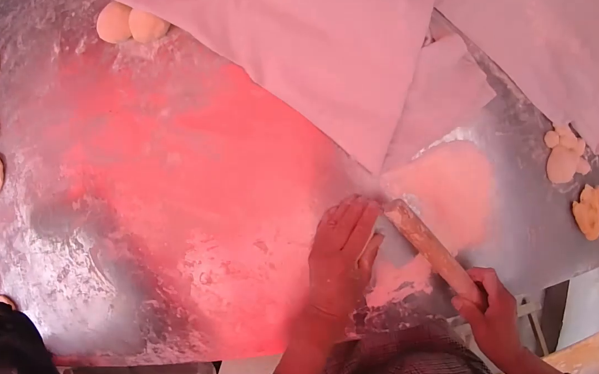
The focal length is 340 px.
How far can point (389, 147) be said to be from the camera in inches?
16.00

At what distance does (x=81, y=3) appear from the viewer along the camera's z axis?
1.358ft

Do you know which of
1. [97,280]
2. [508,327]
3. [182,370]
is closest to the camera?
[508,327]

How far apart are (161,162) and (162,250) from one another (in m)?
0.127

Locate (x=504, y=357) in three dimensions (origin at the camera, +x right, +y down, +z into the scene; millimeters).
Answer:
(240, 190, 305)

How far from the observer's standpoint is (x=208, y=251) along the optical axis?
0.455 metres

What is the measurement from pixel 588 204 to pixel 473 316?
10.92 inches

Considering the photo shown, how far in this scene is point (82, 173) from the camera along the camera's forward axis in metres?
0.457

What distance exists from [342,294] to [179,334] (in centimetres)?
28.0

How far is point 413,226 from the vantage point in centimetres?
35.1

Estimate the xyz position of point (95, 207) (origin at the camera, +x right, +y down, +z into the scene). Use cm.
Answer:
(-31.9, 2.3, 46.2)

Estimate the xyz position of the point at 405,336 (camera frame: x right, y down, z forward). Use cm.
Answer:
(19.8, 27.4, 56.6)

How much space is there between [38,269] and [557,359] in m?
1.347

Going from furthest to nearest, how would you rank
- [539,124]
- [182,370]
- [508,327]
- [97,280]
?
[182,370] → [97,280] → [539,124] → [508,327]

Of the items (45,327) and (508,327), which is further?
(45,327)

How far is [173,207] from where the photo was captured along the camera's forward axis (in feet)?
1.482

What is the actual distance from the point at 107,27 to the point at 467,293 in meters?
0.606

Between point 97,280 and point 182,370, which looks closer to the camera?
point 97,280

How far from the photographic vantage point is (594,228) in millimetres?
385

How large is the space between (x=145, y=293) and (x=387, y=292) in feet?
1.196

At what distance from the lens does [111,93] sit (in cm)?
43.6

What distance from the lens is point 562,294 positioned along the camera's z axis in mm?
1031

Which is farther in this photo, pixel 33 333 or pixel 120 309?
pixel 120 309
